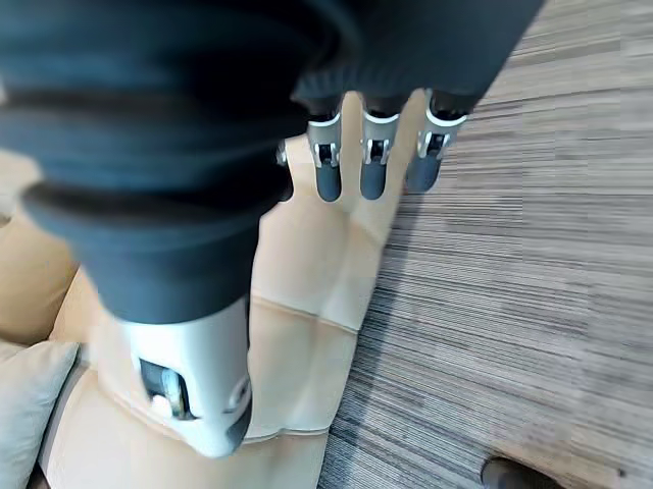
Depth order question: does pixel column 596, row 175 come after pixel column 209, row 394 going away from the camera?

Yes.

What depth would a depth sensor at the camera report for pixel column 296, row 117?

2.5 in.

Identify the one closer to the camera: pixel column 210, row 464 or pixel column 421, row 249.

Pixel column 210, row 464.

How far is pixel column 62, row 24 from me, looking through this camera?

1.5 in.

